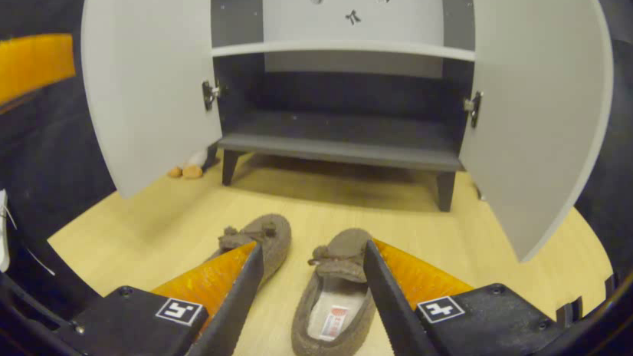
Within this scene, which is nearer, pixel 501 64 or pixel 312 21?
pixel 501 64

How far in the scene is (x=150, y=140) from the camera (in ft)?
0.96

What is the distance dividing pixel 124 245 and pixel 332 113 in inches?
22.69

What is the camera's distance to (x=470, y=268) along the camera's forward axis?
11.48 inches

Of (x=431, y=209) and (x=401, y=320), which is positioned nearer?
(x=401, y=320)

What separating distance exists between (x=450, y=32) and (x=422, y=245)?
19.68 inches

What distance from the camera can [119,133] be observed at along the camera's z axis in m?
0.24

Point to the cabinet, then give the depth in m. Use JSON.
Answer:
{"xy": [344, 60], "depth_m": 0.540}

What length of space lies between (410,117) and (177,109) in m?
0.52

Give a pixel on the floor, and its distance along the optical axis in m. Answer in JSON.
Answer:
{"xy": [444, 236], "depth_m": 0.362}

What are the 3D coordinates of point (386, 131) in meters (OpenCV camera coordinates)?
(0.144, -0.104, 0.474)

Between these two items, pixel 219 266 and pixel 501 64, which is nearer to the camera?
pixel 219 266

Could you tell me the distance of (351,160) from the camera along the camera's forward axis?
0.38m

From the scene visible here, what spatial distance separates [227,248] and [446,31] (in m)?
0.66

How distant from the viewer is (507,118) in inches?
7.97

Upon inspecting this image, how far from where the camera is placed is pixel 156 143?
0.30 meters

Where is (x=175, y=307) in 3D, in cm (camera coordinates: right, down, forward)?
(-5.1, 5.7, 6.7)

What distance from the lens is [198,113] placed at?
0.38m

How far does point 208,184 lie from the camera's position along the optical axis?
507 millimetres
